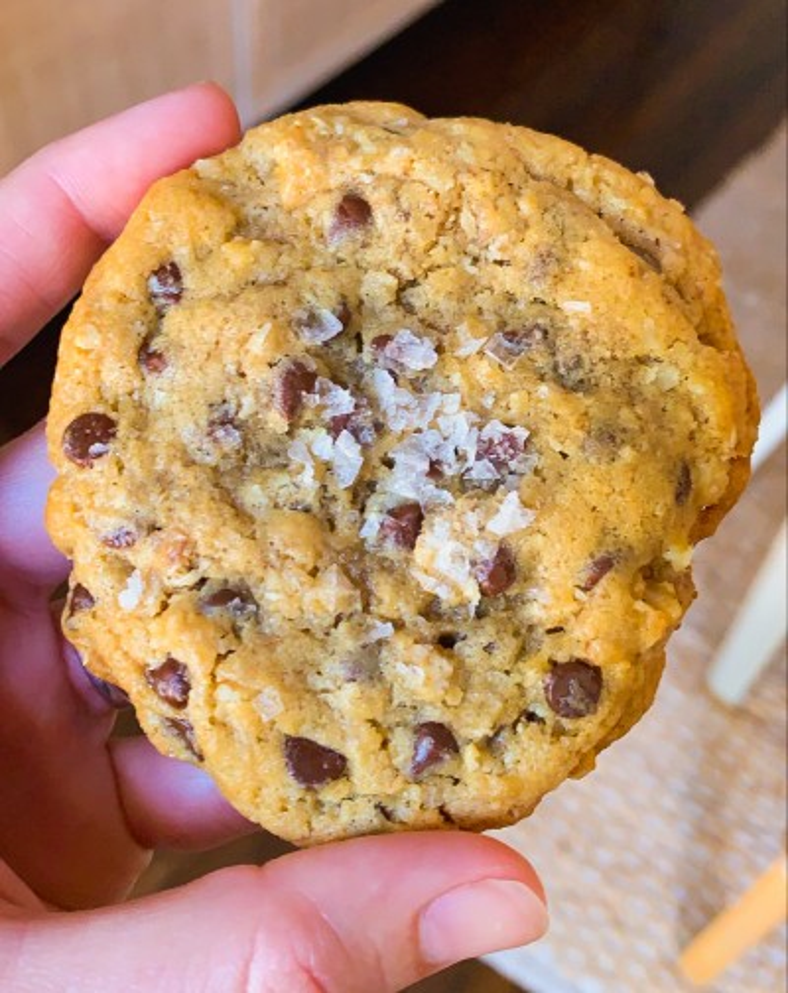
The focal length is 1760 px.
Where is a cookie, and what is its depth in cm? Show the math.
Pixel: (391, 463)
Opposite edges: (255, 818), (526, 132)
Apparent span = sqrt((526 - 255)^2 + (818 - 132)^2) = 738 px
Real span: about 8.9 cm
Depth = focal length * real span / apparent span = 1760 * 8.9 / 738 = 21.2 cm
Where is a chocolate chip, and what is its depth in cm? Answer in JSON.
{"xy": [292, 389], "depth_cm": 21.0}
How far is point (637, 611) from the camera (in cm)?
20.7
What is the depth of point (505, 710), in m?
0.207
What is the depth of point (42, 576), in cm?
27.2
